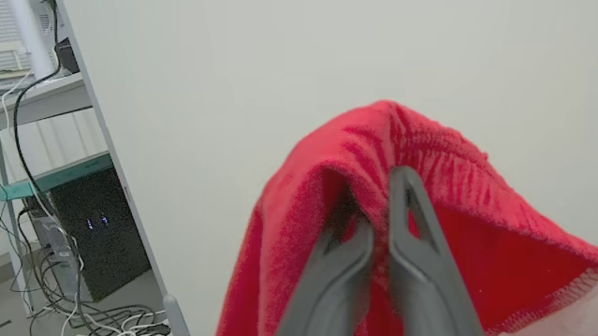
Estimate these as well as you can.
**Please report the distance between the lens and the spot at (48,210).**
5.2 ft

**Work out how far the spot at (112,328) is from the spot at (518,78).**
5.1 ft

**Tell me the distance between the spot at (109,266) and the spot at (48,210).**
0.9 ft

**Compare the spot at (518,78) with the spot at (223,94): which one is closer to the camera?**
the spot at (518,78)

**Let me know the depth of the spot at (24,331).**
5.5 ft

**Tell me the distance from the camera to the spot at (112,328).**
5.4 ft

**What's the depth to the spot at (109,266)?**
5.6 ft

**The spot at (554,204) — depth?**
1.8 ft

